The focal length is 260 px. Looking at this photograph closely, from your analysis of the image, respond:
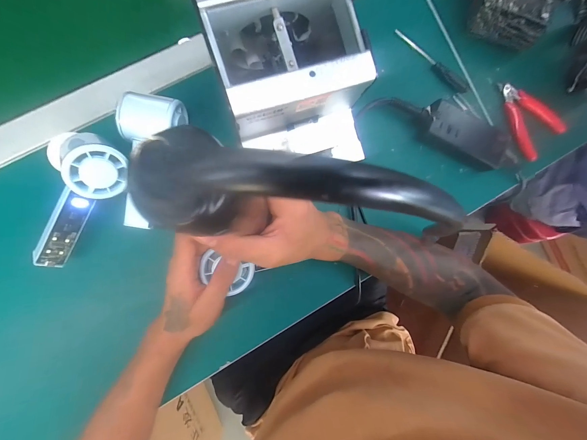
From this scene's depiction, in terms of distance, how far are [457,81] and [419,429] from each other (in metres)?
0.413

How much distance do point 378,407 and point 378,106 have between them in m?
0.364

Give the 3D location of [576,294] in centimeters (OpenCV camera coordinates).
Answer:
(73.3, 19.2, 67.3)

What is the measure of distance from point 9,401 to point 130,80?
805 mm

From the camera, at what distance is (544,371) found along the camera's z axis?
0.668ft

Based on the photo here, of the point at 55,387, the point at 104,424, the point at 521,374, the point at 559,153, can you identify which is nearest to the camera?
the point at 521,374

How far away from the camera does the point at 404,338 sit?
0.549 meters

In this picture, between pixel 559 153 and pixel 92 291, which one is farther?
pixel 92 291

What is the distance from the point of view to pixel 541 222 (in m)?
0.641

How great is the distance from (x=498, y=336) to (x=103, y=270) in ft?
2.925

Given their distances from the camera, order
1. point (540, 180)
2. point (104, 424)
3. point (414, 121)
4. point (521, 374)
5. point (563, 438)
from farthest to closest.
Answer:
1. point (540, 180)
2. point (414, 121)
3. point (104, 424)
4. point (521, 374)
5. point (563, 438)

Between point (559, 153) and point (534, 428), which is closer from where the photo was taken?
point (534, 428)

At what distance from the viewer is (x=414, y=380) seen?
268mm

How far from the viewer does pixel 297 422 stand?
0.294 metres

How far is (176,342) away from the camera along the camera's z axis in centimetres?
27.5

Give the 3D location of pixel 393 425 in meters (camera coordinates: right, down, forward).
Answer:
(0.095, 0.195, 0.247)

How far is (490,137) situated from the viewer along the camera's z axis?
35.0 centimetres

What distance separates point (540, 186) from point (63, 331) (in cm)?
122.1

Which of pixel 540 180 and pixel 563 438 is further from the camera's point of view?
pixel 540 180

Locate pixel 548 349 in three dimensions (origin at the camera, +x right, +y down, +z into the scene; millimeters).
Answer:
(214, 108, 218)

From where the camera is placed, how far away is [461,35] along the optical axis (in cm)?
37.1

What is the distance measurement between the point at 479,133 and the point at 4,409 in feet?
3.611

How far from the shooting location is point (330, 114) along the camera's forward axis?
27.0 cm
